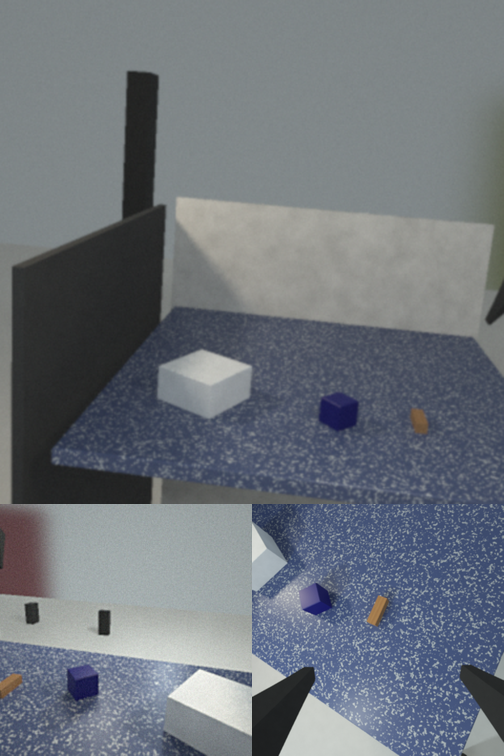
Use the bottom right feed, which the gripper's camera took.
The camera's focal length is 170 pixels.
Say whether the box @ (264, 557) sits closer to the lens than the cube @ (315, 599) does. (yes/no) No.
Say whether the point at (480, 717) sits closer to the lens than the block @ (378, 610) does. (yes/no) No.
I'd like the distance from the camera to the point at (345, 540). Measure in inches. 17.5 in.
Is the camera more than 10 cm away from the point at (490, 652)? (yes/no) Yes.
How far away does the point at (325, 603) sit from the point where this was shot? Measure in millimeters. 392 mm.
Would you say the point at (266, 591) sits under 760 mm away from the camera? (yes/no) Yes.
